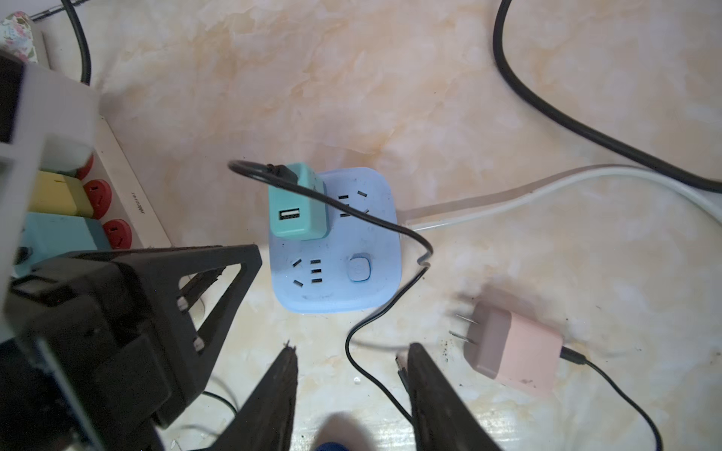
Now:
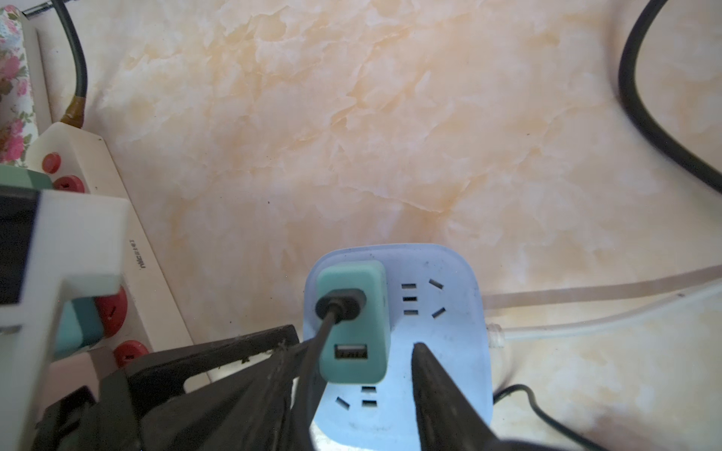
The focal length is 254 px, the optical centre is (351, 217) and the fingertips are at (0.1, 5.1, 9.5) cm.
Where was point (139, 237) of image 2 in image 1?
[138, 192]
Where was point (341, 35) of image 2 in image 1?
[298, 27]
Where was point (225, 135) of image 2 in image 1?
[207, 108]
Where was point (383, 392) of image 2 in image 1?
[326, 272]
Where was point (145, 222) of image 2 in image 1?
[143, 182]
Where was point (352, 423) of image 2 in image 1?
[304, 296]
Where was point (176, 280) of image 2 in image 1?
[169, 224]
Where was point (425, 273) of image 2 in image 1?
[355, 187]
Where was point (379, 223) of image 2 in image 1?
[329, 165]
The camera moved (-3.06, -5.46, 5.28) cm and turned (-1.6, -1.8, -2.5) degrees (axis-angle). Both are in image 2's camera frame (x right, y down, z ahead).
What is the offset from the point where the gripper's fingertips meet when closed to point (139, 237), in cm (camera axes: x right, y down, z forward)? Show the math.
Match in image 1: (138, 192)
Lens distortion: small
With the camera's turn undone = (138, 192) rotated by (1.6, 1.8, 2.5) degrees = (152, 177)
Parallax in y = 177 - 237 = -60 px
Pixels from centre = 177 - 217 = -40 px
Depth = (focal length × move down - pixels from centre × move ahead) / parallax = (254 × (-5.46) - (-40) × 5.28) / (-60) = (-1386.84 - (-211.2)) / (-60) = -1175.64 / (-60) = 19.6 cm
Right of the camera = (x - centre x) × depth / focal length = (139 - 351) × 19.6 / 254 = -16.4 cm
Down from the camera = (y - centre y) × depth / focal length = (237 - 217) × 19.6 / 254 = 1.5 cm
From the fingertips = (right, down, depth) - fingertips = (-16.4, 1.5, 19.6) - (0.1, 5.1, 9.5) = (-16.5, -3.6, 10.1) cm
If I closed now, would that point be between the fingertips? no
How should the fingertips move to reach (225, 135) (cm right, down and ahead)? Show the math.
Match in image 1: (207, 108)
Lens distortion: small, but non-square pixels can throw off triangulation
Estimated depth ≈ 21.1 cm
Right of the camera ≈ -10.5 cm
Down from the camera ≈ -6.3 cm
From the fingertips = (right, down, depth) - fingertips = (-10.5, -6.3, 21.1) - (0.1, 5.1, 9.5) = (-10.6, -11.4, 11.6) cm
If I closed now, would that point be between the fingertips? no
